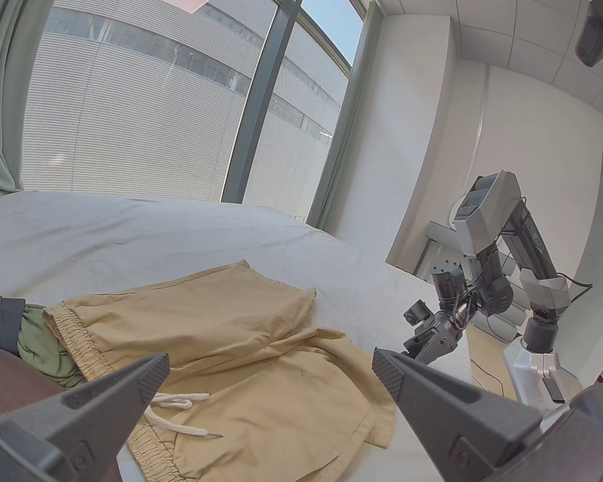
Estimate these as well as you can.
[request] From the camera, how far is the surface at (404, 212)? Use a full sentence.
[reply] The camera depth at the surface at (404, 212) is 1.982 m.
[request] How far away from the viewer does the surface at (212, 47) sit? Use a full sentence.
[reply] The surface at (212, 47) has a depth from the camera of 0.974 m.
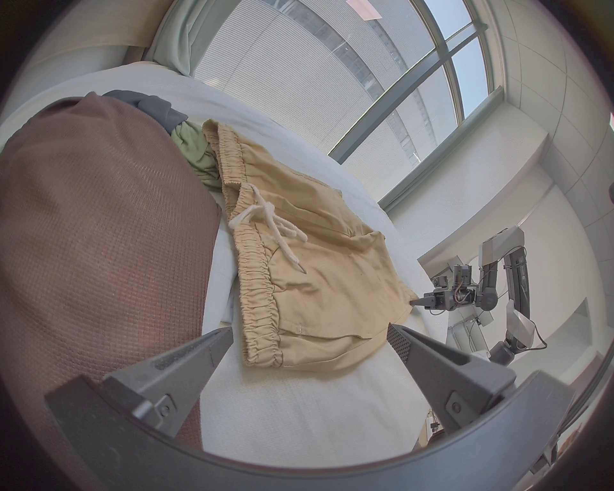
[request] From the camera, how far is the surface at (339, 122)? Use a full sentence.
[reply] The camera depth at the surface at (339, 122) is 1.168 m.
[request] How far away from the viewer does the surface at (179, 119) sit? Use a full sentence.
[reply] The surface at (179, 119) has a depth from the camera of 0.159 m.
